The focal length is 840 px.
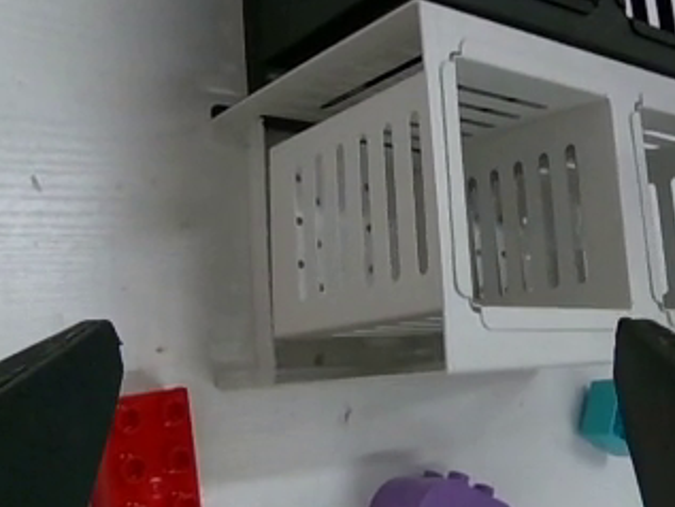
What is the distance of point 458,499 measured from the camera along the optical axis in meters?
0.342

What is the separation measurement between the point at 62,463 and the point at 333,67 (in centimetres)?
18.1

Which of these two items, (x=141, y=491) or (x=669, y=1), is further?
(x=669, y=1)

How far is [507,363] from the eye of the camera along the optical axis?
23.3cm

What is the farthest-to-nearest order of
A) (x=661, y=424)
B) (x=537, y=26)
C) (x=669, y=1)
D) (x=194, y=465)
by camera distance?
(x=669, y=1) > (x=194, y=465) > (x=537, y=26) > (x=661, y=424)

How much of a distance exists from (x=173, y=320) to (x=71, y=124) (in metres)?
0.080

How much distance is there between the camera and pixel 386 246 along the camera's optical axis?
0.835 ft

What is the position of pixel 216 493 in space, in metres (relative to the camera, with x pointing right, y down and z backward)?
(-0.045, 0.089, -0.315)

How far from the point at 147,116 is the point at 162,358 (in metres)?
0.093

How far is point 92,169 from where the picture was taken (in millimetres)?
309

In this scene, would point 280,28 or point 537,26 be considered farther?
point 280,28

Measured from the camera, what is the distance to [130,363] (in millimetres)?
304

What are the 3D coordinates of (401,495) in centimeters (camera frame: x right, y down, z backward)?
(2.7, 10.0, -34.4)

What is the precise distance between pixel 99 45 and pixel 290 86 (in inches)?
3.04

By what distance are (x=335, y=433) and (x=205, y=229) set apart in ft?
0.330

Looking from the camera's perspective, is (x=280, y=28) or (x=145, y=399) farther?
(x=280, y=28)

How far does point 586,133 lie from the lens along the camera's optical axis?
0.290 m

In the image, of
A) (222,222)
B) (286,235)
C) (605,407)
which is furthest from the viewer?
(605,407)

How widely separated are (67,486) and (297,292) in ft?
0.573

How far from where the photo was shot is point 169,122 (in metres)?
0.330

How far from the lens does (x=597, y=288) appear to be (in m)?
0.283

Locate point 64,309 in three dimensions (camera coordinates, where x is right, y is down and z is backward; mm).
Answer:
(-94, 19, -294)

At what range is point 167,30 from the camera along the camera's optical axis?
337 millimetres
